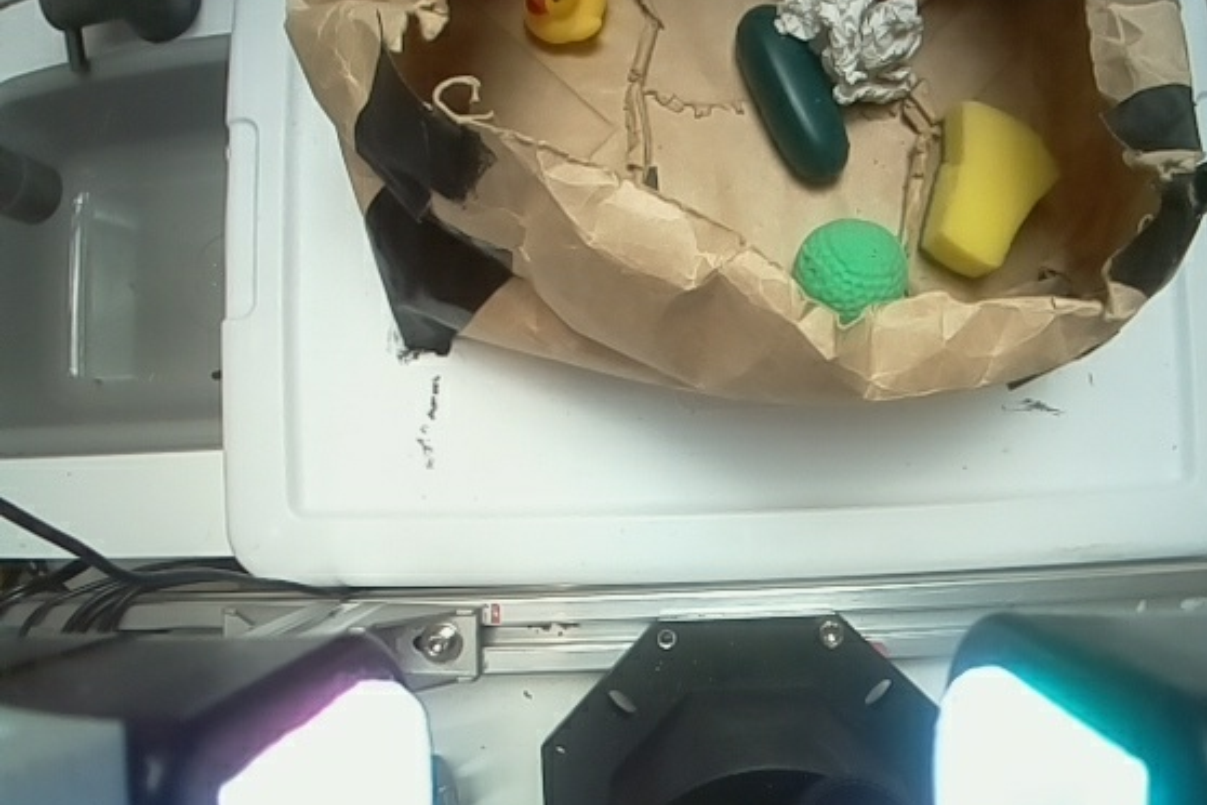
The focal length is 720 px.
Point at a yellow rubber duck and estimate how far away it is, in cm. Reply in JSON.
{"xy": [565, 5], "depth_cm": 26.3}
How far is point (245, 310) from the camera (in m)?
0.282
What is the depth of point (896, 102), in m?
0.275
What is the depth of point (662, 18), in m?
0.282
